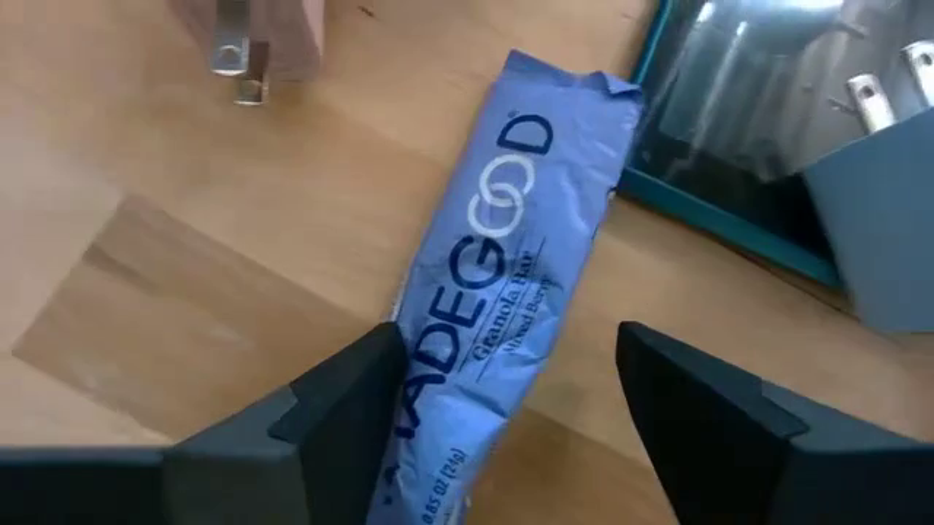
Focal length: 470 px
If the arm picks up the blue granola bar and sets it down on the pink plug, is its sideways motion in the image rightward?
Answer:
No
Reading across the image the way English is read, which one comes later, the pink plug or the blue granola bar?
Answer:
The blue granola bar
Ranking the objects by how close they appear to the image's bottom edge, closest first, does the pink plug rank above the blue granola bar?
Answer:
No
